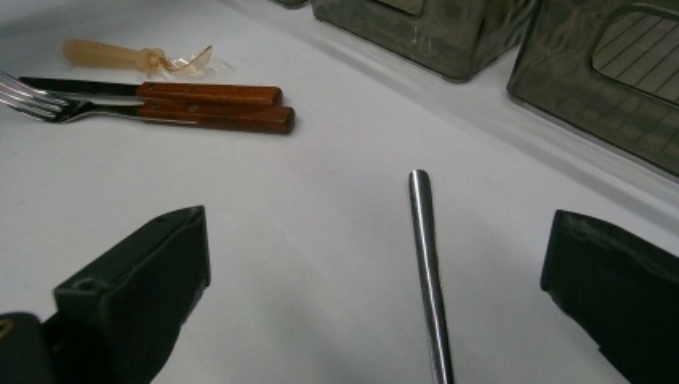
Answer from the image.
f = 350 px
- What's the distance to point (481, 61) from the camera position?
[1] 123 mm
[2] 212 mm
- 2
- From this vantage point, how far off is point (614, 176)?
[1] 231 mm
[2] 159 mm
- 2
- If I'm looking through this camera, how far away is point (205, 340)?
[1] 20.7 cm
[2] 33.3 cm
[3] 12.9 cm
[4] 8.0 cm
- 3
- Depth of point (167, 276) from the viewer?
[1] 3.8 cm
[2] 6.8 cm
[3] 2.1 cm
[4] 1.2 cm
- 2
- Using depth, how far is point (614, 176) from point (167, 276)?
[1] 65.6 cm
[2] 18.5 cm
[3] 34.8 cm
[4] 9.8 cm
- 2
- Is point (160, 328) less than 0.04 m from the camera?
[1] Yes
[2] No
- 2
